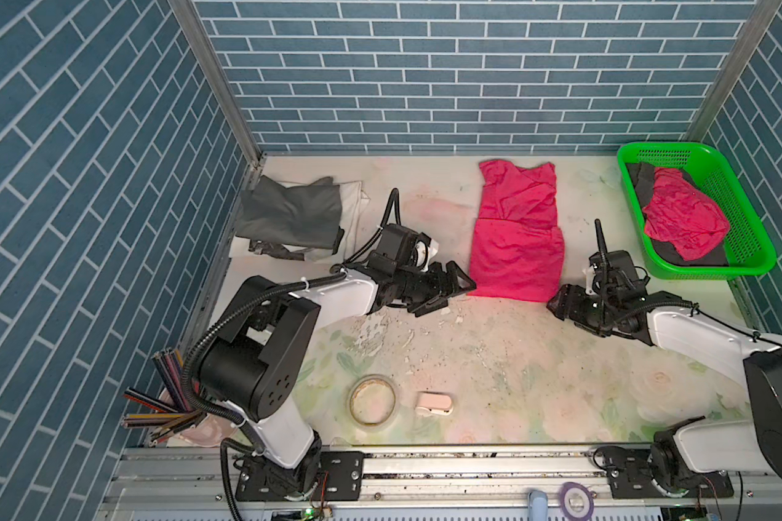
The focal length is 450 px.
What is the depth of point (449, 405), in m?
0.80
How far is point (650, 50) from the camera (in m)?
1.03
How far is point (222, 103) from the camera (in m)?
1.10
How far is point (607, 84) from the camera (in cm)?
110.9
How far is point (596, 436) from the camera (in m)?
0.80
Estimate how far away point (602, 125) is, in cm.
120.1
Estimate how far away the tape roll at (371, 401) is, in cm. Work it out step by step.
Real size ≈ 9.3 cm
Opposite edges: (353, 383), (389, 419)
Size in the image = √((389 − 353)² + (419 − 383)²) = 51 px
Depth = focal length × real size / size in the image = 450 × 9.3 / 51 = 82.1 cm
